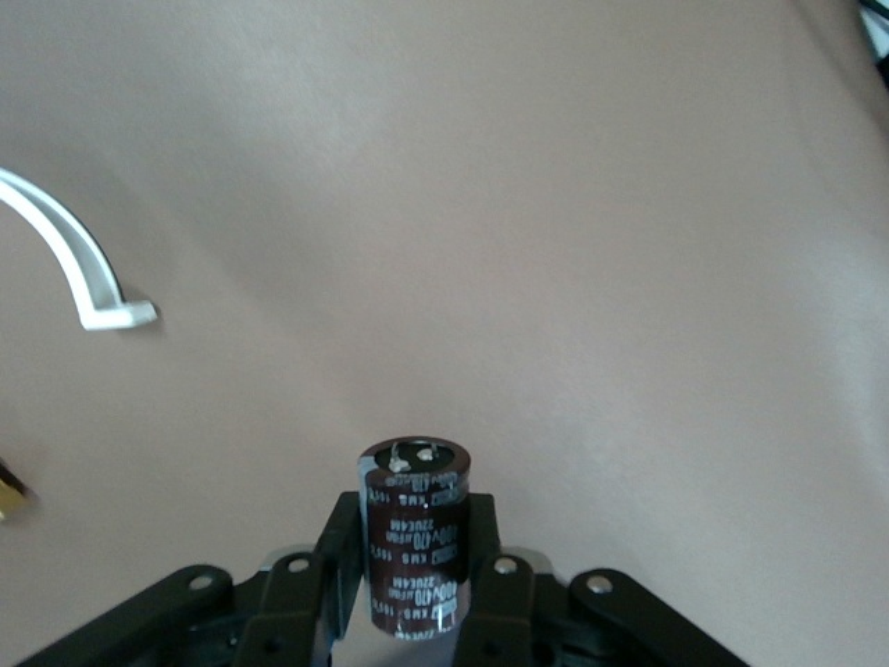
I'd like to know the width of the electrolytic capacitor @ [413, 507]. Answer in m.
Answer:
~0.026m.
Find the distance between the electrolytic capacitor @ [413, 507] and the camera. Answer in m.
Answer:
~0.128m.
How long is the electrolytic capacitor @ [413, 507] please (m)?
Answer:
~0.051m.
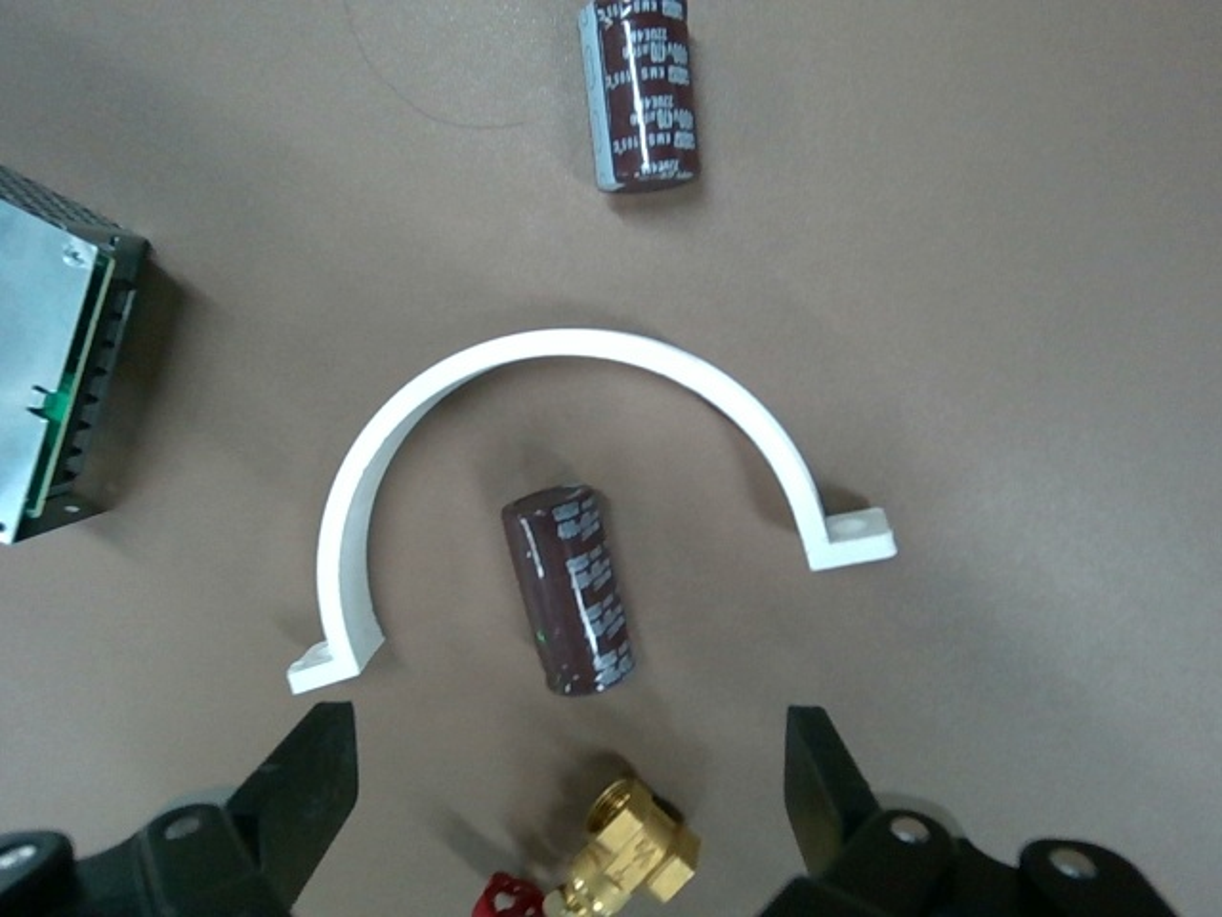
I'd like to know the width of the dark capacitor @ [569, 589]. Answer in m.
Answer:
~0.029m.
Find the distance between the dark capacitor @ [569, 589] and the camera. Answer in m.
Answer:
~0.223m.
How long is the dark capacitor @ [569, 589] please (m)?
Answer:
~0.064m.
